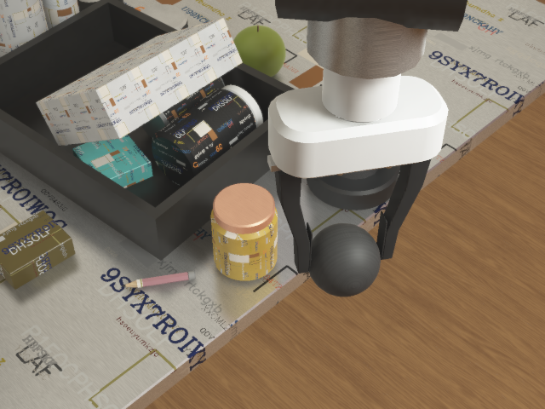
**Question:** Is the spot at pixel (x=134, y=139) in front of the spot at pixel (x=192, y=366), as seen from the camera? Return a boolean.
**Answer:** False

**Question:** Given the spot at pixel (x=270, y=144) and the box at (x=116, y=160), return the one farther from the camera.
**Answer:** The box at (x=116, y=160)

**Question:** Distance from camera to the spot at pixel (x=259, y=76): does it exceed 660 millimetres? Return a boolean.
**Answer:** True

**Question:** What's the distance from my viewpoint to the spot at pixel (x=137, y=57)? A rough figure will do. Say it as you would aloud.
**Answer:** One thousand one hundred twenty-four millimetres

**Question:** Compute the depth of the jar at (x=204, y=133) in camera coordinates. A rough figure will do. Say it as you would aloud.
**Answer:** One thousand one hundred twenty millimetres

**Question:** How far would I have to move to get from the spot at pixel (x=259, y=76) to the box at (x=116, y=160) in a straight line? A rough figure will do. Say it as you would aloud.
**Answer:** Two hundred thirty-four millimetres

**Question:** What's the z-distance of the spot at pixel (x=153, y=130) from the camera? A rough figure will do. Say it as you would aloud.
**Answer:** One thousand two hundred fourteen millimetres

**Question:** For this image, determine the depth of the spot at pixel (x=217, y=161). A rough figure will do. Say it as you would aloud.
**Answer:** One thousand ninety-five millimetres

